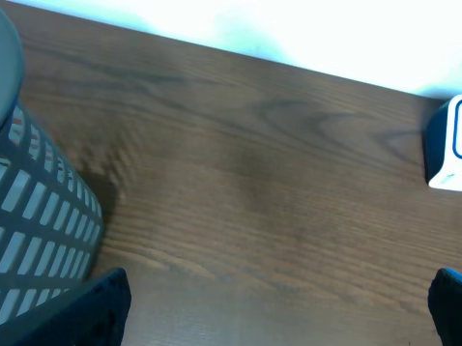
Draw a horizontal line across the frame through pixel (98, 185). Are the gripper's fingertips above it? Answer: no
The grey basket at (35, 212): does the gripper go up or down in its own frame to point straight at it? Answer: down
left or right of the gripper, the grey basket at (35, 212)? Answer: left
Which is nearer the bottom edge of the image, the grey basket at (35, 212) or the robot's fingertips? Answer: the robot's fingertips
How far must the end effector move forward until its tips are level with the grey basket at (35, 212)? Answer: approximately 11.9 cm
